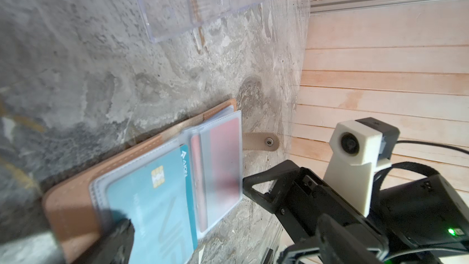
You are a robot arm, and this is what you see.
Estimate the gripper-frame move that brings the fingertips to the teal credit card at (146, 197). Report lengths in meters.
left by 0.045 m; up by 0.000 m; forward by 0.016 m
